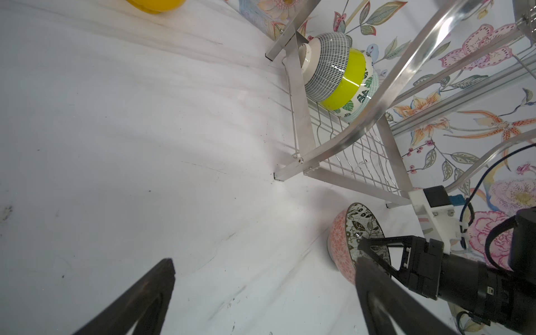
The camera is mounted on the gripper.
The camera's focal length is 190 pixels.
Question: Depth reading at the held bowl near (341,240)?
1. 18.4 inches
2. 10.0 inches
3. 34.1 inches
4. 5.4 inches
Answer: 2

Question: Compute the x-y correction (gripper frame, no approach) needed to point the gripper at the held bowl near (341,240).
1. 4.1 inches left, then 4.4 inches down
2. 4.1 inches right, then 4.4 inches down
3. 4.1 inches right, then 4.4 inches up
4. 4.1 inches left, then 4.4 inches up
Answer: 2

